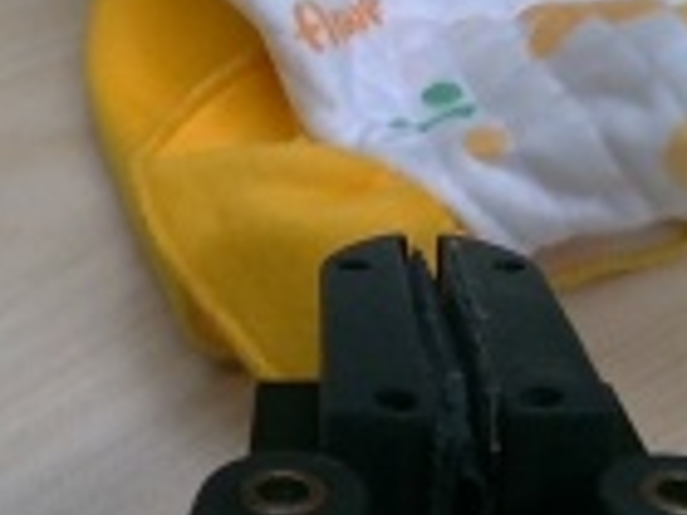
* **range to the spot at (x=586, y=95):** 173 mm
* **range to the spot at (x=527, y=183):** 174 mm
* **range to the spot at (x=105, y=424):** 161 mm
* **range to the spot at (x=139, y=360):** 168 mm
